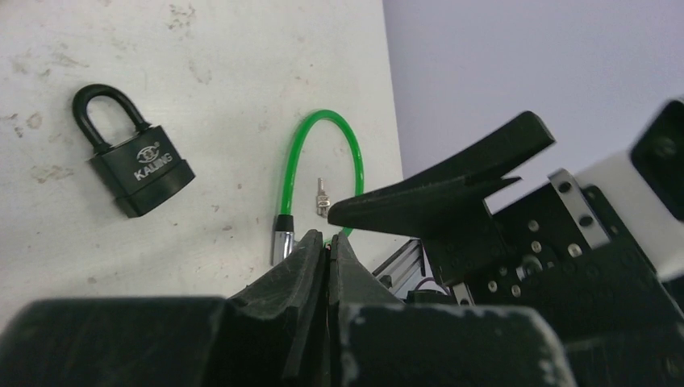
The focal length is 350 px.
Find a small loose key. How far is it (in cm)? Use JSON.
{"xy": [322, 196], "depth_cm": 48.0}
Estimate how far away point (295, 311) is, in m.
0.069
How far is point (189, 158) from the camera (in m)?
0.303
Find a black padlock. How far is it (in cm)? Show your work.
Location: (137, 165)
Edge pixels: (86, 86), (164, 201)
Size in pixels = sqrt((164 - 86)**2 + (201 - 86)**2) = 139 px
Actual size ~ 8.9 cm
Distance from the camera = focal length * actual size / size in pixels = 350 * 8.9 / 139 = 22.4 cm
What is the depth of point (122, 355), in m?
0.031
